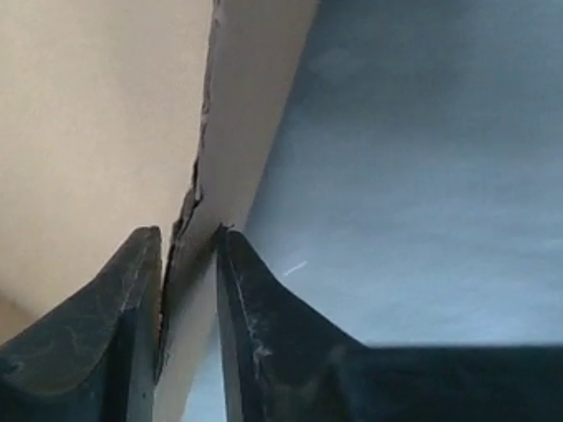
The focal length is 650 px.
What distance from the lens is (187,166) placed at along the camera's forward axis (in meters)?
0.198

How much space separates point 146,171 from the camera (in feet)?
0.679

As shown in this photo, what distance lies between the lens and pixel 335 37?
165 mm

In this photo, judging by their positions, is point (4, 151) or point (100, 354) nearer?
point (100, 354)

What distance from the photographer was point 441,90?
0.162 m

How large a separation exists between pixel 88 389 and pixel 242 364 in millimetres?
21

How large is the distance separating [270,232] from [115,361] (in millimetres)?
133

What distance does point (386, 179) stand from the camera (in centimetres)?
18.2

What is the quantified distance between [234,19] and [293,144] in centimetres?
7.3

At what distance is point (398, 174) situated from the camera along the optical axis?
179 mm

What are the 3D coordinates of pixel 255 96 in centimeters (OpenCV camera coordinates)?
(-0.5, -2.3, 13.2)

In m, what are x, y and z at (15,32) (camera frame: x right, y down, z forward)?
(-0.086, -0.058, 0.198)

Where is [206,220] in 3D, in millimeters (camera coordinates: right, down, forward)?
(-16, 2, 137)

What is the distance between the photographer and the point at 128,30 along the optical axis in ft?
0.588

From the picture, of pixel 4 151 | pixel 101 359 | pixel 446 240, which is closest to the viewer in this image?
pixel 101 359

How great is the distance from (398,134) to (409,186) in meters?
0.015

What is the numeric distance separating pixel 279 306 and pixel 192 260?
0.044 m

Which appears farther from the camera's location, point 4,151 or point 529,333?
point 4,151

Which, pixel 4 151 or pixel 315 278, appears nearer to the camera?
pixel 315 278

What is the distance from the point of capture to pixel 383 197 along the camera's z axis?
18.5cm

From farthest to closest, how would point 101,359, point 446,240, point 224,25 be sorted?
point 446,240, point 224,25, point 101,359

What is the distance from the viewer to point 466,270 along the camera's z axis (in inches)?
7.38

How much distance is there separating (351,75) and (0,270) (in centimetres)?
19.3
